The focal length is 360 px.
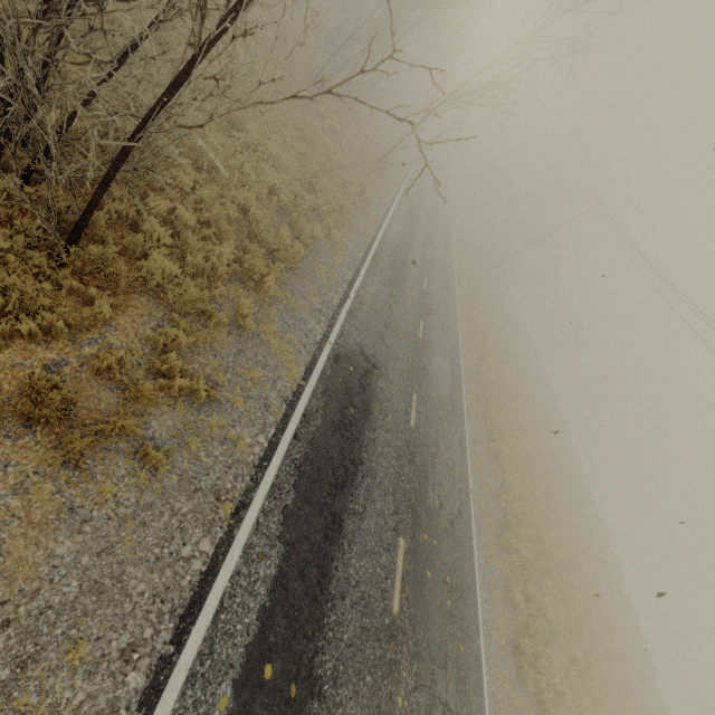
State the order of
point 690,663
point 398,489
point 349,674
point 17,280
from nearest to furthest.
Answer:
point 17,280 → point 349,674 → point 398,489 → point 690,663

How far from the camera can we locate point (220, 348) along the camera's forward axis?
6957 mm

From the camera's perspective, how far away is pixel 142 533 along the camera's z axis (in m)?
4.61

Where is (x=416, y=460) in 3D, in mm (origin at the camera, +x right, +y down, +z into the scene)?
(1660, 2924, 10117)

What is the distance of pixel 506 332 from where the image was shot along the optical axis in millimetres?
32469

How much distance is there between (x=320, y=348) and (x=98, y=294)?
16.0ft

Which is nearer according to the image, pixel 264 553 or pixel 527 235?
pixel 264 553

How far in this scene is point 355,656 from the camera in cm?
585

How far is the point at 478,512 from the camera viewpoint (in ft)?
40.2

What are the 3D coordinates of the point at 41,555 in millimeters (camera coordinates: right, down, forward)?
(-3380, 2123, 3828)

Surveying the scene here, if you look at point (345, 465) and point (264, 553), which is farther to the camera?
point (345, 465)

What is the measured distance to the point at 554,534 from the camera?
16.8 meters

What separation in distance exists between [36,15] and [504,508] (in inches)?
676

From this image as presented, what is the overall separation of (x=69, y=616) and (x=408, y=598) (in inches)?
232

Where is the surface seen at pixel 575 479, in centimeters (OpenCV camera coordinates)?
(1683, 943, 2755)

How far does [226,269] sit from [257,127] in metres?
7.77

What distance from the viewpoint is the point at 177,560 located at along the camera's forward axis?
4.77 metres

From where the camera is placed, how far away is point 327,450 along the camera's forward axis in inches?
301

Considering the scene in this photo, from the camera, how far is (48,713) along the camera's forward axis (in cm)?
330

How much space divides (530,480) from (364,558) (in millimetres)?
14230

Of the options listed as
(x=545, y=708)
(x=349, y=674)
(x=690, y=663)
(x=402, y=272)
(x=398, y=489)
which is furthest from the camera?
(x=690, y=663)

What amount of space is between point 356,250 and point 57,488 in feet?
41.0

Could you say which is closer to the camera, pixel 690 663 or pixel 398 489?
pixel 398 489
